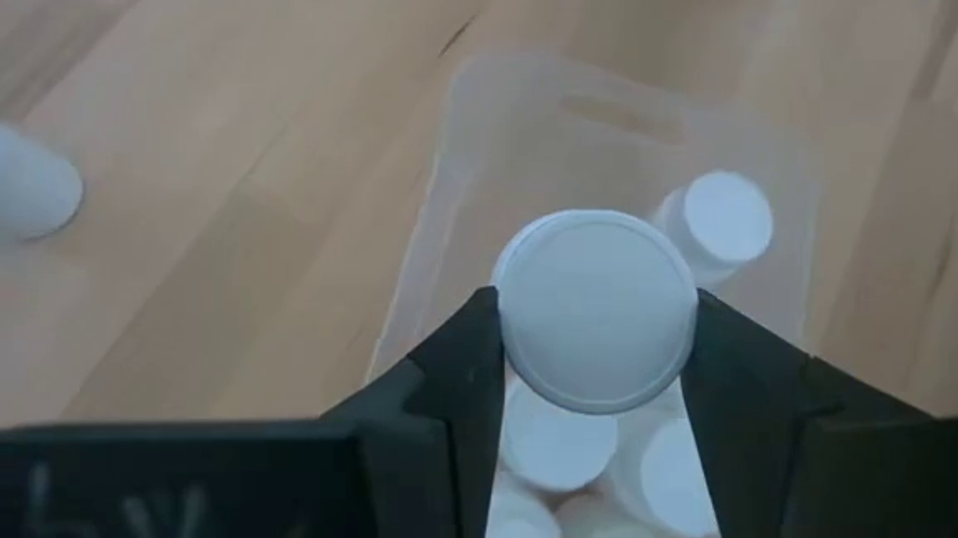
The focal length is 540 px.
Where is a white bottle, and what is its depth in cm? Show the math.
Position in the image: (42, 188)
Opposite edges: (41, 146), (41, 236)
Size in pixels = 236 - 146 = 90 px
Physical size ≈ 3.7 cm
Depth = focal length · physical size / size in pixels = 540 · 3.7 / 90 = 22.2 cm
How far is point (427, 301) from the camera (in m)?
0.242
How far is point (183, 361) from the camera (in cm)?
22.0
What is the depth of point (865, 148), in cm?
29.9
